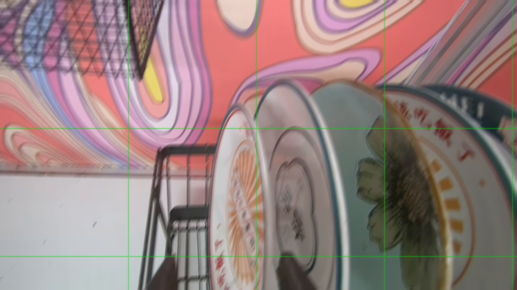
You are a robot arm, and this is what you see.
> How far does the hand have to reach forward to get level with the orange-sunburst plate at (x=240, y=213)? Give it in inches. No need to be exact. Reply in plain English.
4 in more.
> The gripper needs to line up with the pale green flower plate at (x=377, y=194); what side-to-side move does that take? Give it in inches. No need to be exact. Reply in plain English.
Best guess: 4 in to the right.
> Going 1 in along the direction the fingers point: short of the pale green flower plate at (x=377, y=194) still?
Yes.
